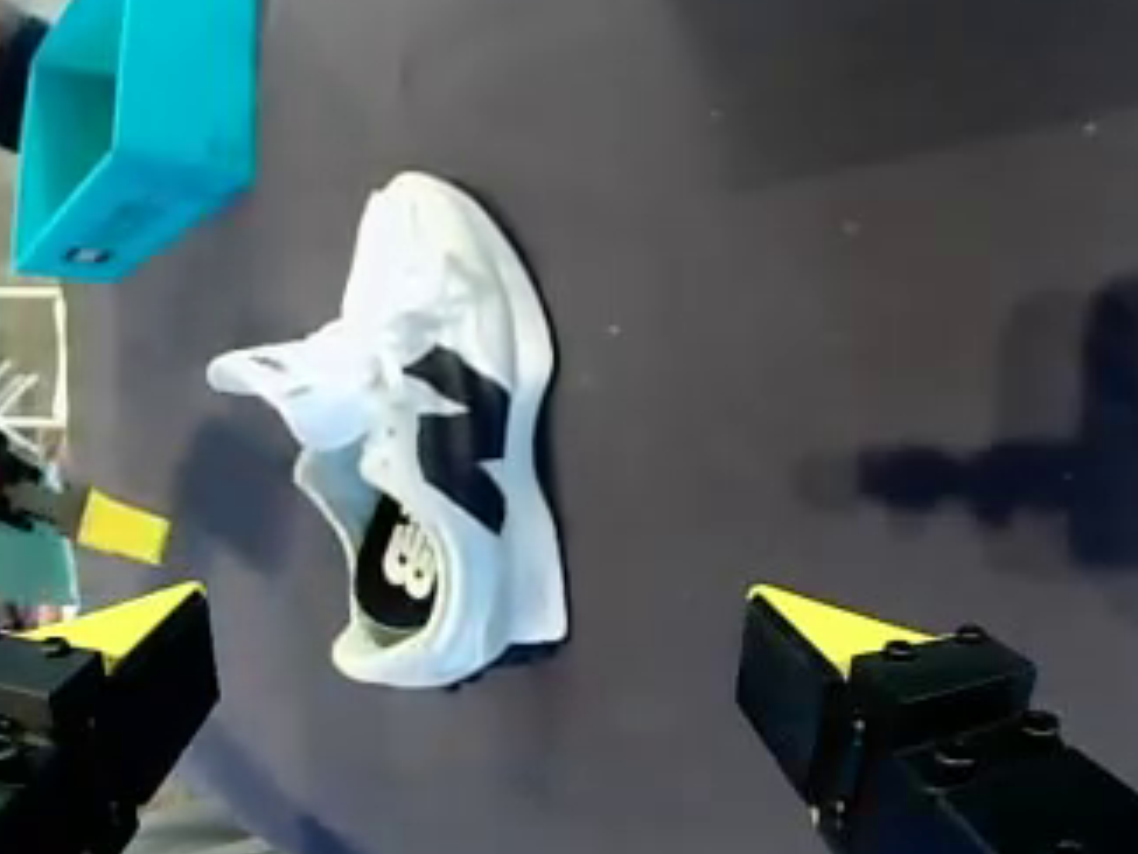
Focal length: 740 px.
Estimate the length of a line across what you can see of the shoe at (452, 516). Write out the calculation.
Real size ≈ 22.5 cm
Edge pixels: (347, 279), (510, 646)
Size in the image = √((510 − 347)² + (646 − 279)²) = 402 px
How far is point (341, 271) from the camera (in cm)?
53.7
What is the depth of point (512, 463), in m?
0.393
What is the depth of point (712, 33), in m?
0.348
